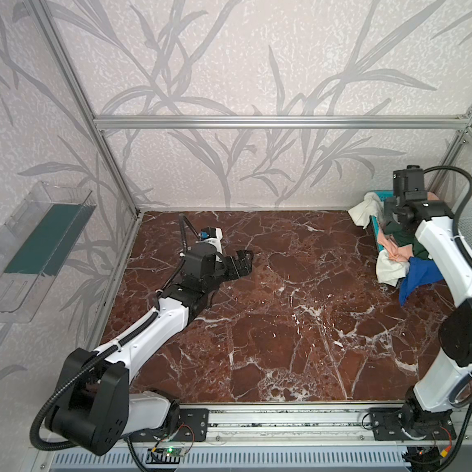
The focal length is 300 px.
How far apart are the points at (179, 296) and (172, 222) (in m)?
0.647
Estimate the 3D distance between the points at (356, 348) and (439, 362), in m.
0.322
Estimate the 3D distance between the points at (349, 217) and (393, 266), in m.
0.272
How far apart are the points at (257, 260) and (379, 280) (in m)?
0.413
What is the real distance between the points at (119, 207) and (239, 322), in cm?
67.3
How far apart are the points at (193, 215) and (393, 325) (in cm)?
83.3
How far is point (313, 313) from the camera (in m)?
0.952
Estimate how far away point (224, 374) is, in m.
0.832
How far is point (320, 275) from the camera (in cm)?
104.2
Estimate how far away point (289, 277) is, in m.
1.036
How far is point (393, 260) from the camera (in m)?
0.961
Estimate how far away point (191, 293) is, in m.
0.630
